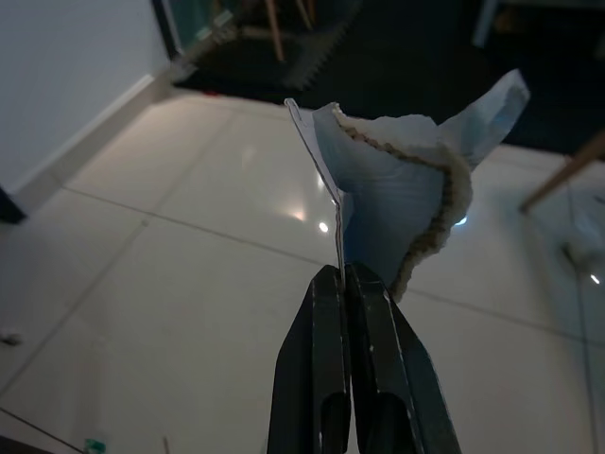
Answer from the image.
1. nearer the camera? the pale blue paper scrap seen at (397, 200) or the surface at (236, 297)
Reply in plain English.
Of the pale blue paper scrap seen at (397, 200) and the surface at (236, 297), the camera is closer to the pale blue paper scrap seen at (397, 200).
2. Which one is closer to the lens, the surface at (72, 390) or the surface at (384, 135), in this image? Reply in plain English.
Looking at the surface at (72, 390) and the surface at (384, 135), what sits nearer the lens is the surface at (384, 135).
3. In three-dimensional space, how far apart are the surface at (384, 135) and the pale blue paper scrap seen at (397, 200)? Reply in plain English.
distance from the surface at (384, 135) to the pale blue paper scrap seen at (397, 200) is roughly 20 millimeters
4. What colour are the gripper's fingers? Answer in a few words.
Black or very dark.
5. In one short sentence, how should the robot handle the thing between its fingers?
Keep a steady, gentle pinch on it and move slowly so it doesn't tear further or slip out.
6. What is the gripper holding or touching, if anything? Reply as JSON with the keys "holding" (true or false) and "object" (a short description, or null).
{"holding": true, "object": "torn, crumpled piece of paper or thin card"}
7. What distance is the surface at (433, 184) from the camera at? Reply in plain English.
In camera coordinates, the surface at (433, 184) has a depth of 114 millimeters.
